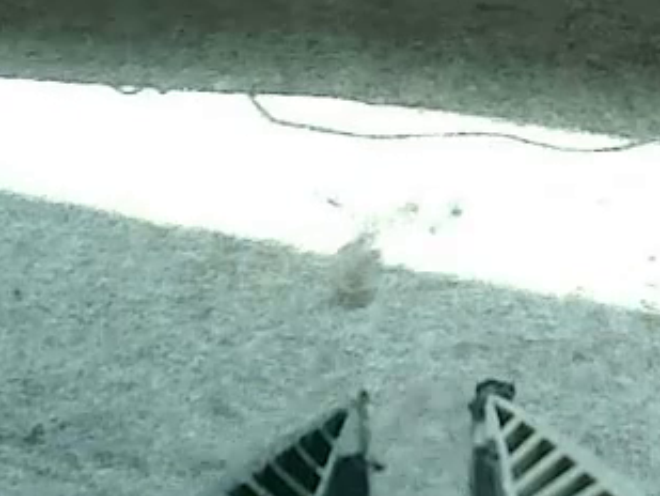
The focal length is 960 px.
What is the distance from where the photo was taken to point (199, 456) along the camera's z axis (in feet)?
0.813

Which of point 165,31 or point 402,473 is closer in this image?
point 402,473

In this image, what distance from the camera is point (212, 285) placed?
0.966 ft

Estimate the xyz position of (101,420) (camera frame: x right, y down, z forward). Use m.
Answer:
(-0.059, 0.045, 0.258)

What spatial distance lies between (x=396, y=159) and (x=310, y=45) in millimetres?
82

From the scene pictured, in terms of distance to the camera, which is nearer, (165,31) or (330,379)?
(330,379)

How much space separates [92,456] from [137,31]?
21.2cm

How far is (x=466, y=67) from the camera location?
1.257 feet

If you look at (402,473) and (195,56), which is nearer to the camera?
(402,473)

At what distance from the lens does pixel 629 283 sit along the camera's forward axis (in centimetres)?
29.0

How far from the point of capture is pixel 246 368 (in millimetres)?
269

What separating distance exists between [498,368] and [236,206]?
0.351 ft

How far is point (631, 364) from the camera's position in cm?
26.5

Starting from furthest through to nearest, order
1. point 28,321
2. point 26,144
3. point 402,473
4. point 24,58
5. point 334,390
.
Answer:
point 24,58 > point 26,144 > point 28,321 > point 334,390 > point 402,473

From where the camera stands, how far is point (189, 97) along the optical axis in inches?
14.58

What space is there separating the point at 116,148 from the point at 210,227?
0.057 metres

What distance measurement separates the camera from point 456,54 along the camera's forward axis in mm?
391

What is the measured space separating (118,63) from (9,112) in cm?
4.7

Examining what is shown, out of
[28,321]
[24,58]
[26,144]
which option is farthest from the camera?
[24,58]

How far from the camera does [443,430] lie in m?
0.251

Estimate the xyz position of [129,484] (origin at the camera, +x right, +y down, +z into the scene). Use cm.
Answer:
(-4.9, 5.8, 24.3)

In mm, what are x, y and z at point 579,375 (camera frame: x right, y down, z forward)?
(70, 36, 263)

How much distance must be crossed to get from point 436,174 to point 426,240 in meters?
0.035
